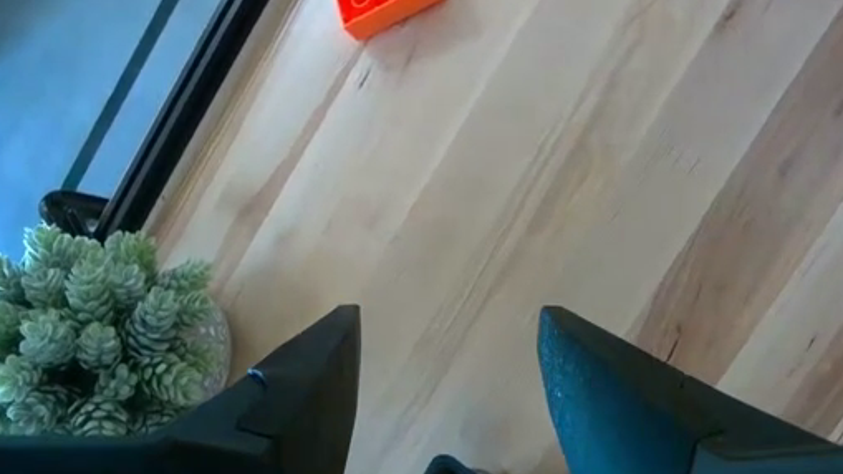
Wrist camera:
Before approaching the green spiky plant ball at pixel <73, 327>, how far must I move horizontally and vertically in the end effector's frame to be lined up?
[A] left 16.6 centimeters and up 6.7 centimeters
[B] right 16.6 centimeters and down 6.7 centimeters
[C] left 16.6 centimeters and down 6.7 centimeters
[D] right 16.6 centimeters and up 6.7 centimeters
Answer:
C
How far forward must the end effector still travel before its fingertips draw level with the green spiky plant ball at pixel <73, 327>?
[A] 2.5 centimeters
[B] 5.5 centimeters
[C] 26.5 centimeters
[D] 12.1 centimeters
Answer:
D
